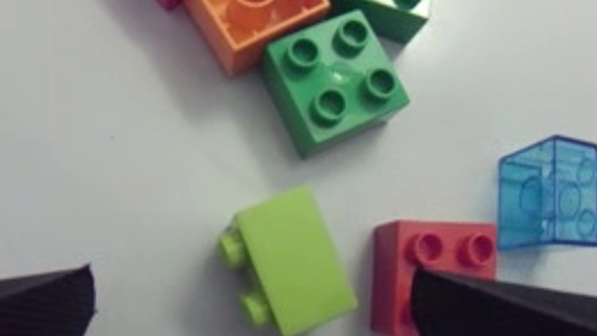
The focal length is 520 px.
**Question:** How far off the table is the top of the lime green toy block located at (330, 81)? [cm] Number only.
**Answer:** 2.4

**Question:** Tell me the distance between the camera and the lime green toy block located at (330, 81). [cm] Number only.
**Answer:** 14.0

